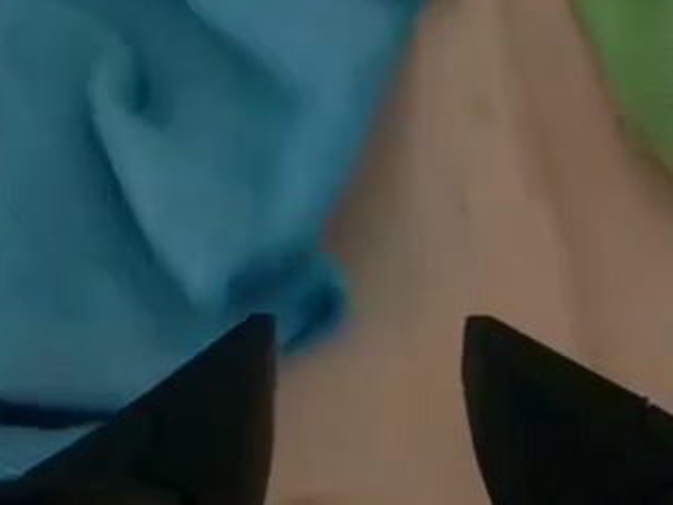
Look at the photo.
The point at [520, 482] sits 8.6 centimetres from the camera.
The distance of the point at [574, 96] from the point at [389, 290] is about 7.1 centimetres.
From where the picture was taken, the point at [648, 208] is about 17.7 centimetres away.
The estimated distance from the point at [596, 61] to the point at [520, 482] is 13.4 centimetres.
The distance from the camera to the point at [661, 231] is 17.5 centimetres.
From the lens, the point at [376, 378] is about 18.4 centimetres away.
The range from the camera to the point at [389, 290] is 18.7 centimetres.
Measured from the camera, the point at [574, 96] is 18.4 centimetres away.
